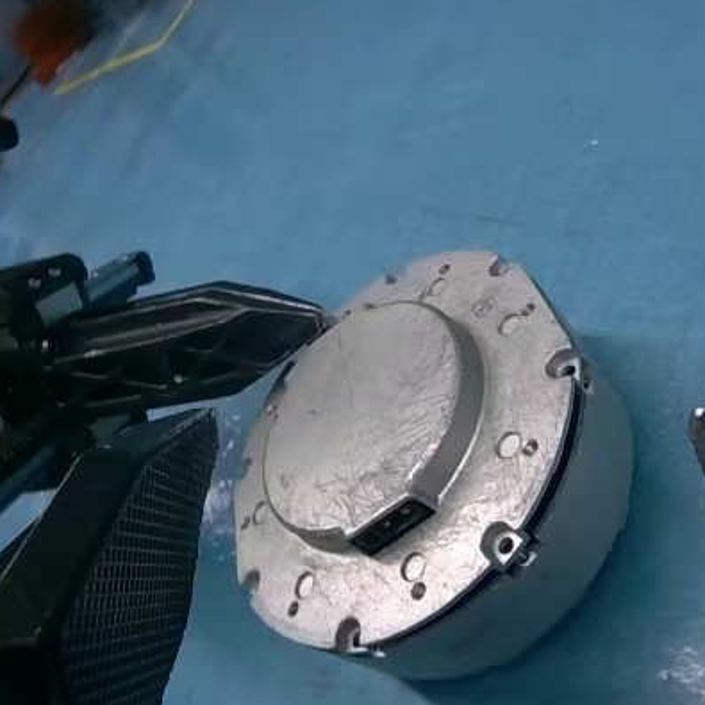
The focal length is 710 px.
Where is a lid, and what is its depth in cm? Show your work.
Position in the image: (377, 407)
Opposite edges: (281, 633), (575, 339)
Apparent span = √((575 - 281)² + (633 - 339)²) = 416 px
Actual span ≈ 8.8 cm
Depth = focal length · actual span / apparent span = 710 · 8.8 / 416 = 15.0 cm
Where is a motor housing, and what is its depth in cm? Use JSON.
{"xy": [527, 550], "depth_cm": 13.1}
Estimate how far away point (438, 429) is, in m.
0.140
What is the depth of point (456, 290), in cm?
17.5
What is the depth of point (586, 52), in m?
0.269
